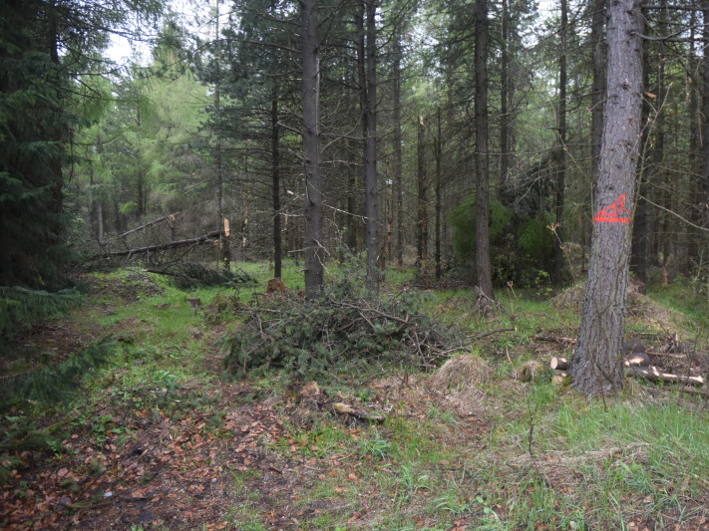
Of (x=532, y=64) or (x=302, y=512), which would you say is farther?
(x=532, y=64)

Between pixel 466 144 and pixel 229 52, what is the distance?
23.4ft

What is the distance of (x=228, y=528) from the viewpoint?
3534mm

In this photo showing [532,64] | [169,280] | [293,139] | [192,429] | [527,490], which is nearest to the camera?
[527,490]

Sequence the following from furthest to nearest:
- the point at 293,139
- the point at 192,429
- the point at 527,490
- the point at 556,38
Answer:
the point at 293,139 > the point at 556,38 > the point at 192,429 > the point at 527,490

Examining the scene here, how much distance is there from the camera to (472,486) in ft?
12.1

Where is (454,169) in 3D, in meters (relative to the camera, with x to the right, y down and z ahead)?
(3.13, -3.00, 14.23)

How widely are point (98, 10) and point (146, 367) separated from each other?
24.5ft

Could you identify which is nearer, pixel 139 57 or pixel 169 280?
pixel 139 57

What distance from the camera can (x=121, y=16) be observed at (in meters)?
9.57

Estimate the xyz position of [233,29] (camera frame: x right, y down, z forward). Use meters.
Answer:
(-2.82, -5.54, 10.79)

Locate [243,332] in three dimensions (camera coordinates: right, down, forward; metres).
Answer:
(-1.80, 1.09, 7.48)

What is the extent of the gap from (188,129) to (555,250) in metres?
19.0

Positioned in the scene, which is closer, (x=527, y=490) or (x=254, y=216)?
(x=527, y=490)

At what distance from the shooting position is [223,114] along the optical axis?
13.9 metres

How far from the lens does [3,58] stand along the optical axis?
15.3 feet

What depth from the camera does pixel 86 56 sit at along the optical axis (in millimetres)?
9226

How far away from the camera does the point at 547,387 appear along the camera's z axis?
5606 millimetres

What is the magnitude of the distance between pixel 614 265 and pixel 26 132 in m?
6.77

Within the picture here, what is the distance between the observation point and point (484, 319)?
1051cm

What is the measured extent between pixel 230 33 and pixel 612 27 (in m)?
8.21

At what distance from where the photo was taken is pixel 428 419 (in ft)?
16.6

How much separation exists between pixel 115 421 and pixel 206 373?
2.18 meters
